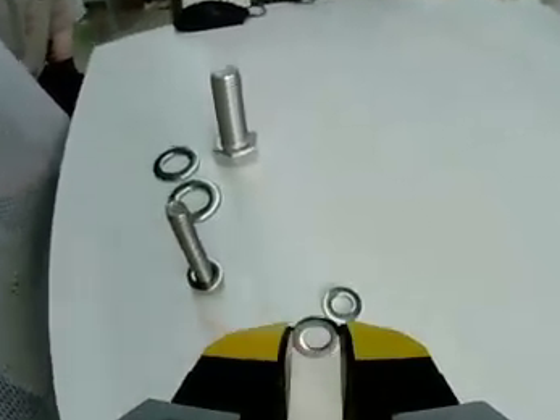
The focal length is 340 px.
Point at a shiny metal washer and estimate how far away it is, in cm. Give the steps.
Pixel: (339, 293)
Edge pixels: (321, 304), (362, 304)
Size in pixels = 362 - 321 = 41 px
True size ≈ 2.1 cm
Depth = focal length · true size / size in pixels = 340 · 2.1 / 41 = 17.4 cm
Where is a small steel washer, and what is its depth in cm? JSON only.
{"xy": [178, 152], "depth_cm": 24.9}
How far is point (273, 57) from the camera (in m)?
0.371
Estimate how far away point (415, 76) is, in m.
0.343
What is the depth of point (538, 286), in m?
0.165
